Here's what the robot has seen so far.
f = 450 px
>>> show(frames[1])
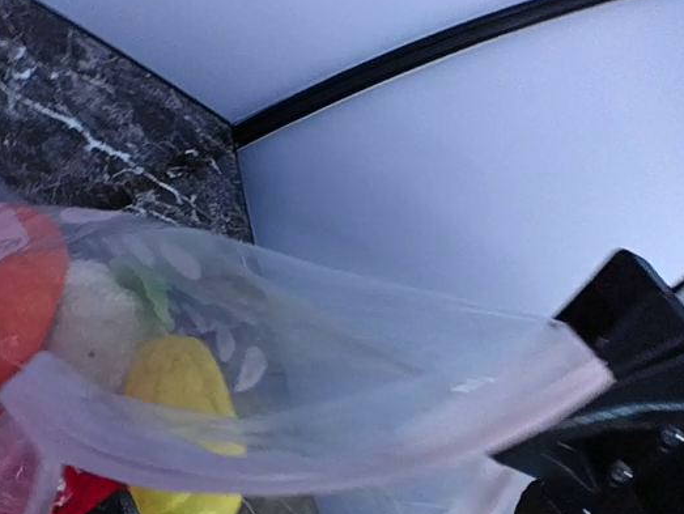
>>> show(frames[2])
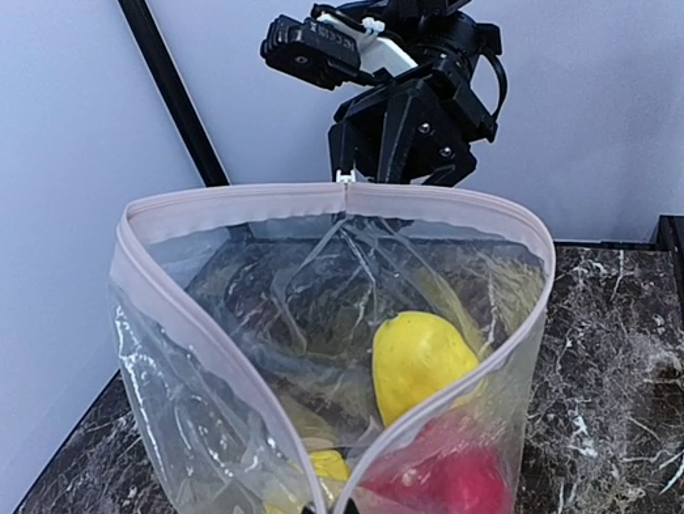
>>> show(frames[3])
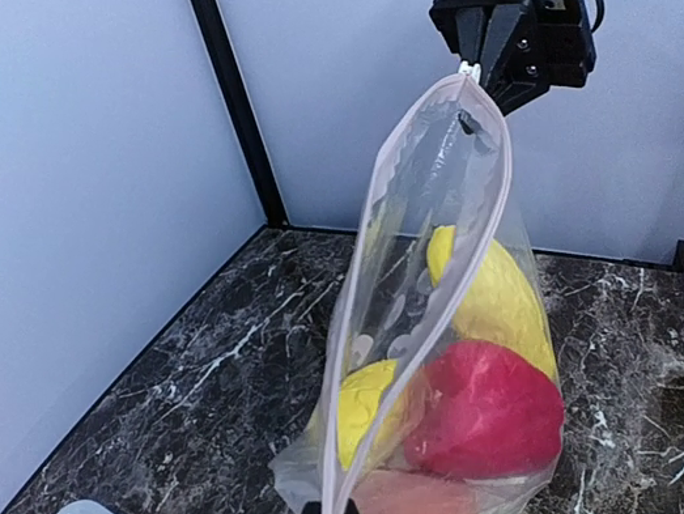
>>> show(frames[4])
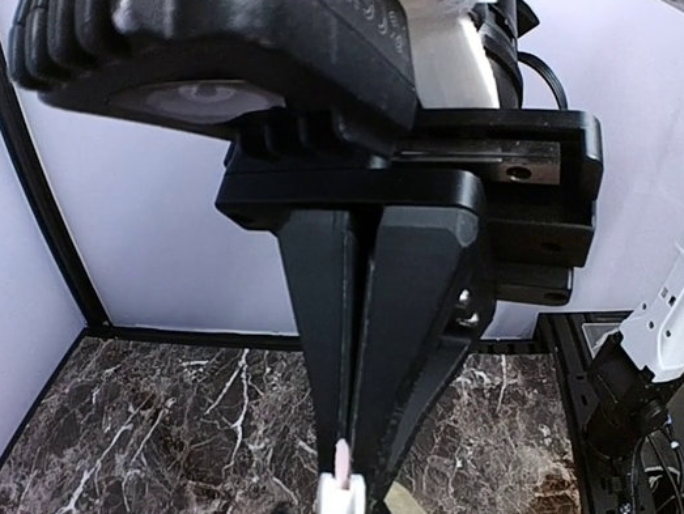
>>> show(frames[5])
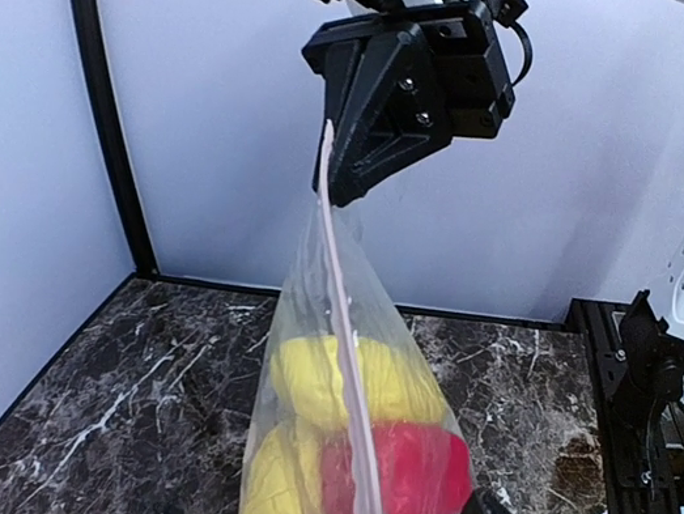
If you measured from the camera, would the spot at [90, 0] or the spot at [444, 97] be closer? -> the spot at [444, 97]
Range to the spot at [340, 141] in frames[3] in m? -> approx. 0.734 meters
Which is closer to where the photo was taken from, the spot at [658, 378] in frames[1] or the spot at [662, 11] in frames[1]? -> the spot at [658, 378] in frames[1]
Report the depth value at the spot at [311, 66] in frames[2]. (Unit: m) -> approx. 0.245 meters
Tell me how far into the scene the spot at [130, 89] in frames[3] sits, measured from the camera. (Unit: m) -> approx. 0.580 meters
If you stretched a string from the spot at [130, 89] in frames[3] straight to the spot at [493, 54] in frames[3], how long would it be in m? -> approx. 0.547 meters
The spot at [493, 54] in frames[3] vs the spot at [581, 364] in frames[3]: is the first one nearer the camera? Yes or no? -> yes
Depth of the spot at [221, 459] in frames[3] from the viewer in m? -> approx. 0.435 meters
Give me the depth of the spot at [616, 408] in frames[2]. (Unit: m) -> approx. 0.338 meters
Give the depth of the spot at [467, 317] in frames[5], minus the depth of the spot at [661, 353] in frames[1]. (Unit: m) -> 0.551 meters
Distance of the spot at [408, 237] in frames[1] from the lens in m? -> approx. 0.624 meters
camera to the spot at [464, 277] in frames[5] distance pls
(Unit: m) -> approx. 0.644 meters
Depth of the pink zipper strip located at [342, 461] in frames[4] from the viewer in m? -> approx. 0.091 meters
